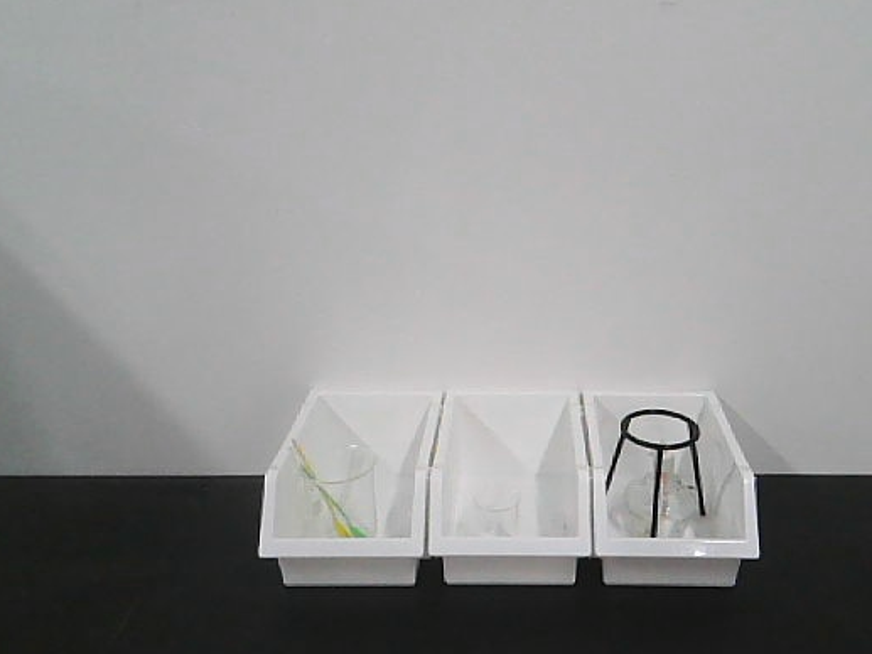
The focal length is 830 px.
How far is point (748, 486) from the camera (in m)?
0.798
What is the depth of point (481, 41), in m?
0.816
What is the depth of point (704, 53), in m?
0.821
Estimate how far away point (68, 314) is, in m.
0.928
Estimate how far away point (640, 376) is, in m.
0.959
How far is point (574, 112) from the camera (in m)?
0.840
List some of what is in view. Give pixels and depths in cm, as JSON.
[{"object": "clear glass flask", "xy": [677, 486], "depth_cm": 87.7}, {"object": "black wire tripod stand", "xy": [687, 444], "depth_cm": 97.2}, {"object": "small clear glass beaker", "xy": [498, 504], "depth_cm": 93.2}]
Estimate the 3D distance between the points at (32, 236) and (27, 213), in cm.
2.5
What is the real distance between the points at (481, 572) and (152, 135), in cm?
55.8
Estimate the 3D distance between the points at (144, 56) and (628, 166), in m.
0.495
